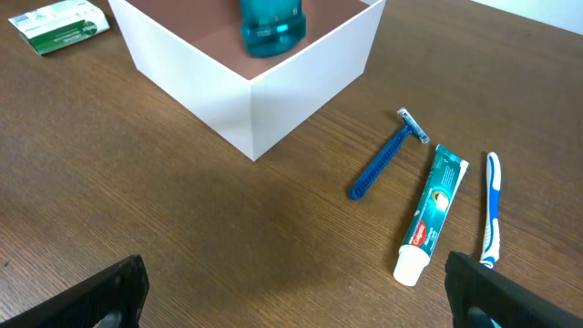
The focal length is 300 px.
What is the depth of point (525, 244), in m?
0.245
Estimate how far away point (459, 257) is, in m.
0.088
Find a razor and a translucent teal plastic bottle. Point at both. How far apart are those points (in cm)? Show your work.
Razor: pixel (412, 128), depth ≈ 30.5 cm
Translucent teal plastic bottle: pixel (274, 17), depth ≈ 34.1 cm
Gap across the image ≈ 19.6 cm
Depth gap = 34.1 − 30.5 = 3.6 cm
Total distance = √(gap across the image² + depth gap²) = √(19.6² + 3.6²) = 19.9 cm
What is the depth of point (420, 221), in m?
0.229
